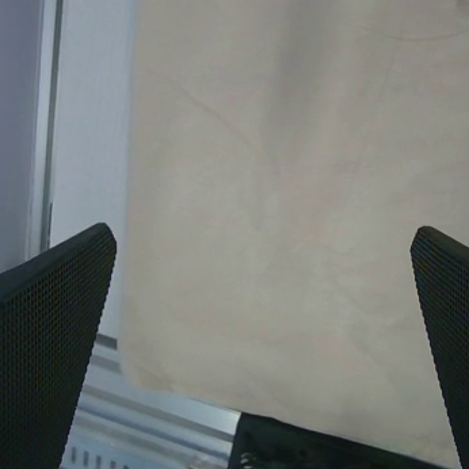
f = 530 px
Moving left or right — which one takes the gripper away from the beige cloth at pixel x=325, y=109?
left
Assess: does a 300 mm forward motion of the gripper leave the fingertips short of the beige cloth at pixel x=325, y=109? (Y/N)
N
